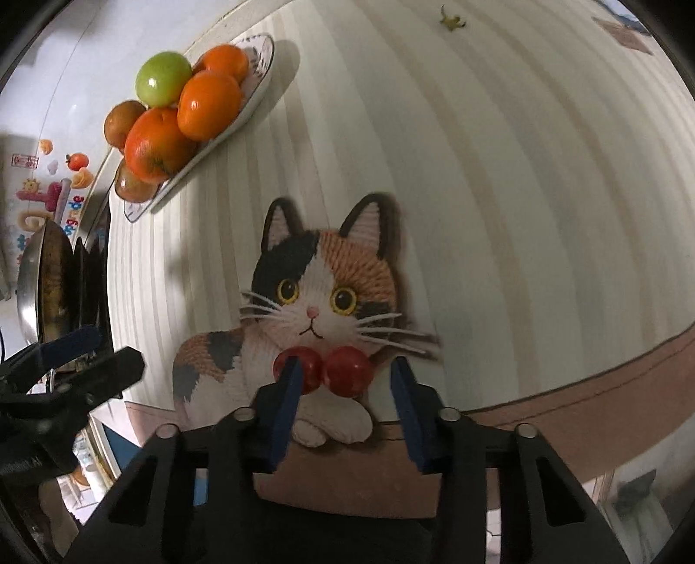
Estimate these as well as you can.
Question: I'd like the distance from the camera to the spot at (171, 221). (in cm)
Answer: around 23.6 cm

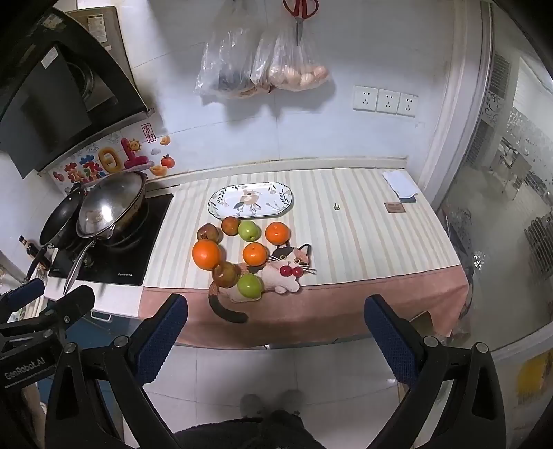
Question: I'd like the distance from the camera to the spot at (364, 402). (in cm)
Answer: around 83.9 cm

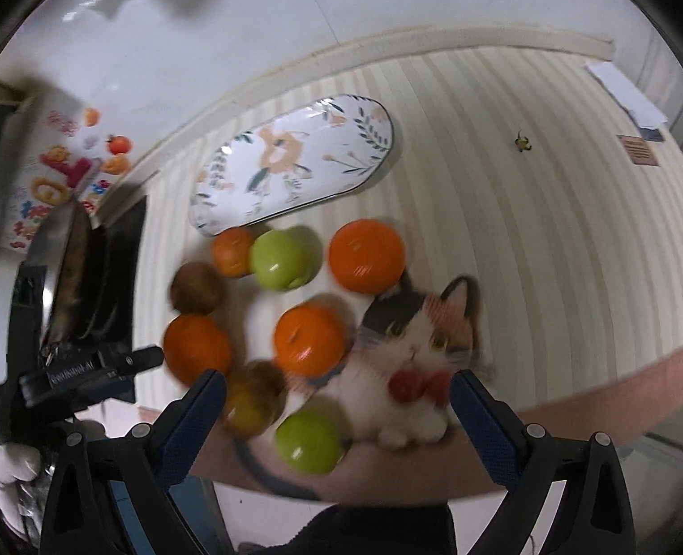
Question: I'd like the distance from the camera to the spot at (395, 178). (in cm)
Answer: around 27.3 cm

